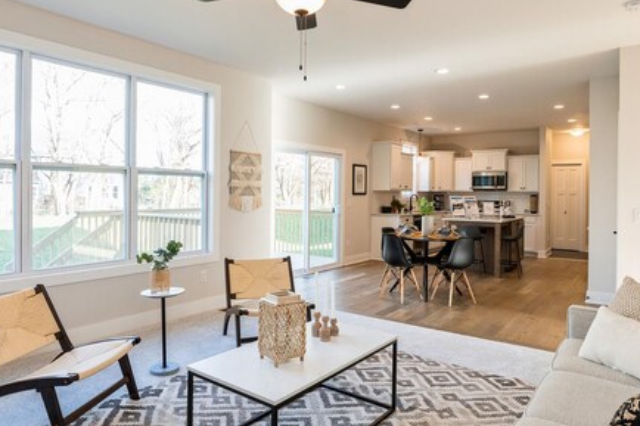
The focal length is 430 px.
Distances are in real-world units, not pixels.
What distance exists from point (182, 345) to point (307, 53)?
2.99 metres

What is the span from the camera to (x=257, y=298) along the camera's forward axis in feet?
12.4

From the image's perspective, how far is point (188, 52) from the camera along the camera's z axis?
4383 millimetres

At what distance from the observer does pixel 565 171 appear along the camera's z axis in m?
9.40

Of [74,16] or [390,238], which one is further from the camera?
[390,238]

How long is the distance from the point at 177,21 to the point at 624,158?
13.7ft

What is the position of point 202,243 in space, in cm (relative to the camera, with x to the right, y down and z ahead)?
(-129, 34, 482)

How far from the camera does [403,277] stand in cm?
545

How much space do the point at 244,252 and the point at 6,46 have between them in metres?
2.95

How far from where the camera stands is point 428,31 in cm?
367

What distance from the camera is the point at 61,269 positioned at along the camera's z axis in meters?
3.66

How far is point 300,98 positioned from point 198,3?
130 inches

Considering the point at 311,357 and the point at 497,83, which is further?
the point at 497,83

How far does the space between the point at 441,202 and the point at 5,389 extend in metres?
9.19

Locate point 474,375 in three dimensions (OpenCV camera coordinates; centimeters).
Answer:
(108, 113, 303)

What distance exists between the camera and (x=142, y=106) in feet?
13.9

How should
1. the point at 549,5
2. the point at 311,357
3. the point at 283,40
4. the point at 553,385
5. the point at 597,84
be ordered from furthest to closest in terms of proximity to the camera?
the point at 597,84 > the point at 283,40 > the point at 549,5 > the point at 311,357 > the point at 553,385

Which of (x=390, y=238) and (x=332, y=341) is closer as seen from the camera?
(x=332, y=341)

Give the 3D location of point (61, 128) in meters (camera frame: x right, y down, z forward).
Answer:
(-2.18, -0.71, 3.68)

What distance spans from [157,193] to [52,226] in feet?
3.24

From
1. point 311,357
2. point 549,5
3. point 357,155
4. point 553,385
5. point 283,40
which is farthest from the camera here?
point 357,155

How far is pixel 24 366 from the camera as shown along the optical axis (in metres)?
3.26

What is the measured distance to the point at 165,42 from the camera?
13.4 ft
